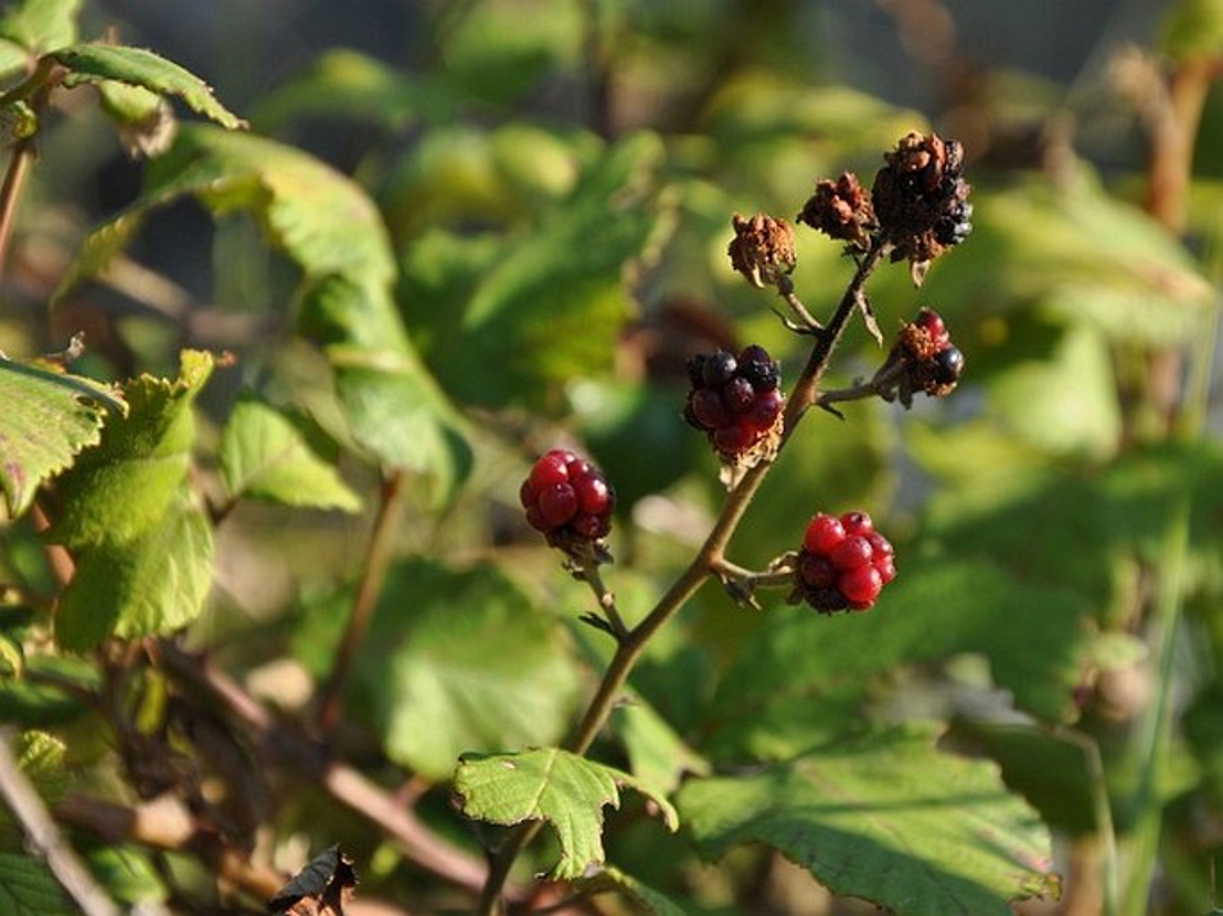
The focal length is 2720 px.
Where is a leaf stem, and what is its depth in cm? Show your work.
Position in the image: (365, 595)
Edge pixels: (324, 732), (402, 470)
Size in the image = √((402 - 324)² + (732 - 470)²) = 273 px
Physical size ≈ 4.1 cm
Depth = focal length × physical size / size in the image = 2720 × 4.1 / 273 = 40.8 cm
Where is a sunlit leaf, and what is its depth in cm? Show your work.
Position in the image: (329, 283)
Edge pixels: (183, 129), (468, 461)
Size in the image = √((468 - 183)² + (461 - 129)²) = 438 px
Physical size ≈ 6.4 cm
Depth = focal length × physical size / size in the image = 2720 × 6.4 / 438 = 39.7 cm
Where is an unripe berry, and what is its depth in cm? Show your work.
Position in the image: (566, 500)
Edge pixels: (538, 459), (595, 540)
Size in the image = √((595 - 538)² + (540 - 459)²) = 99 px
Physical size ≈ 1.2 cm
Depth = focal length × physical size / size in the image = 2720 × 1.2 / 99 = 33.0 cm
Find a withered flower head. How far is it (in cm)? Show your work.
Position in the image: (922, 200)
Edge pixels: (918, 284), (925, 136)
Size in the image = √((925 - 918)² + (284 - 136)²) = 148 px
Physical size ≈ 1.7 cm
Depth = focal length × physical size / size in the image = 2720 × 1.7 / 148 = 31.2 cm
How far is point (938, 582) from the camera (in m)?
0.407
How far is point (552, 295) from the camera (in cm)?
42.6
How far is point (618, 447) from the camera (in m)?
0.470
